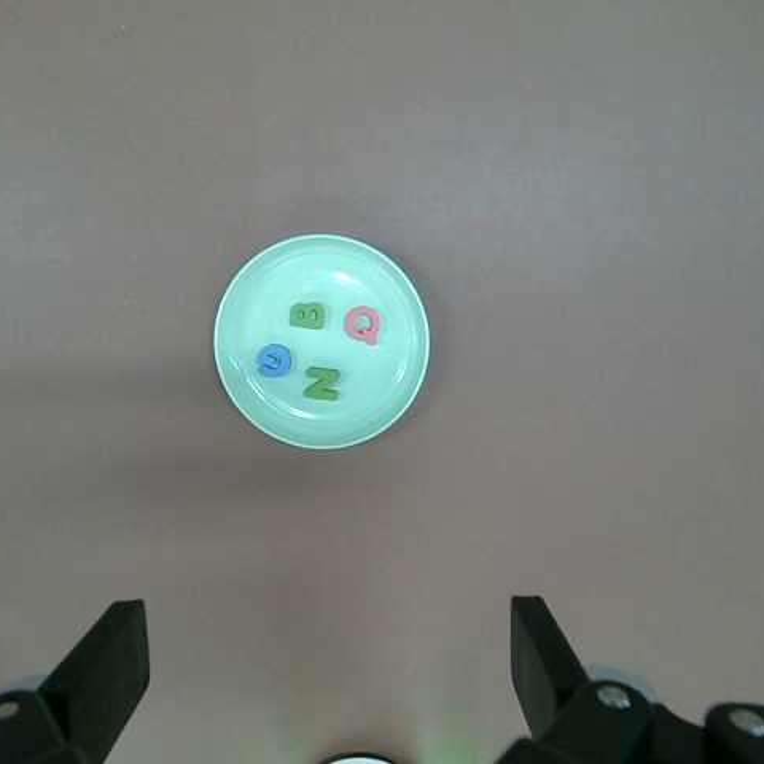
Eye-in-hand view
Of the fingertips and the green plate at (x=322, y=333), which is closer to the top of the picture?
the green plate at (x=322, y=333)

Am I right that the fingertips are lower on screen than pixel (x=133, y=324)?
yes

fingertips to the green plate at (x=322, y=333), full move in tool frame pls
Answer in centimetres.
left by 3.0cm, up by 5.9cm, forward by 43.3cm

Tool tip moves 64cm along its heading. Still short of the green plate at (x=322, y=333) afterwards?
no

